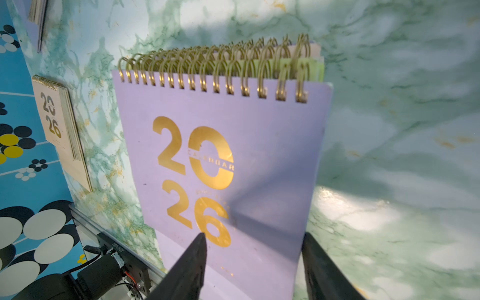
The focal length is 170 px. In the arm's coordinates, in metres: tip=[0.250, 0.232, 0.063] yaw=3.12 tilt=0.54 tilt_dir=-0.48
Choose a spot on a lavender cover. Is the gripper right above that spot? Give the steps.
Lavender cover: pixel (272, 131)
Going straight down, the gripper lands at: (253, 237)
Error right in the image ~ 0.011 m
Error up in the image ~ 0.060 m
Image right, in the arm's axes = (cos(yaw), sin(yaw)) = (cos(3.12), sin(3.12)) = (-1.000, 0.022)
Image up, in the arm's axes = (-sin(yaw), cos(yaw)) = (-0.022, -1.000)
Move = error right * image right + error up * image up = 0.011 * (-1.000, 0.022) + 0.060 * (-0.022, -1.000) = (-0.012, -0.060) m
Goal = tip + move = (0.250, 0.232) + (-0.012, -0.060) = (0.238, 0.172) m
Distance to move = sqrt((-0.012)**2 + (-0.060)**2) = 0.061 m
Lined up (within 0.02 m)? 0.061 >= 0.02, so no
